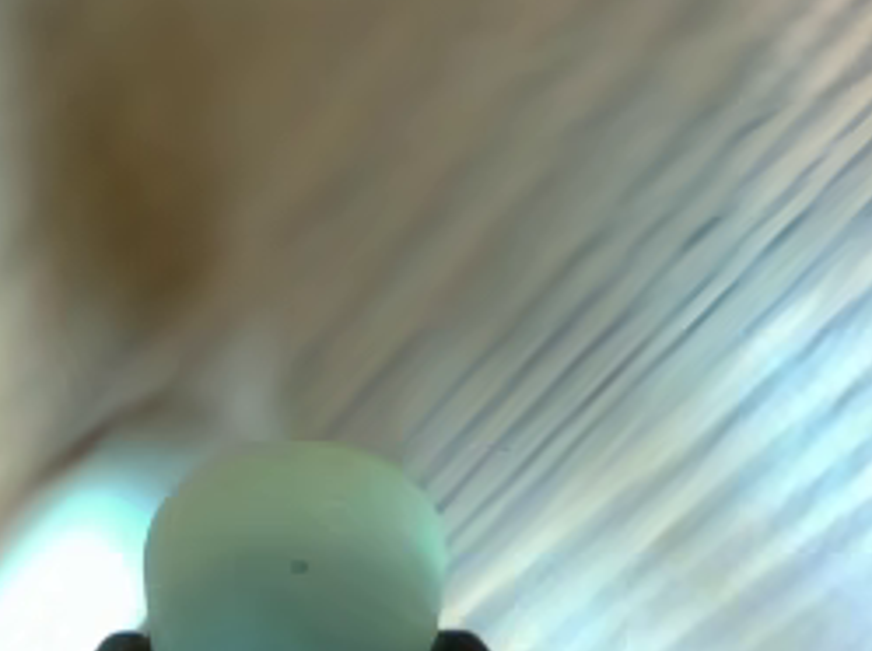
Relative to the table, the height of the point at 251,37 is 0 inches.
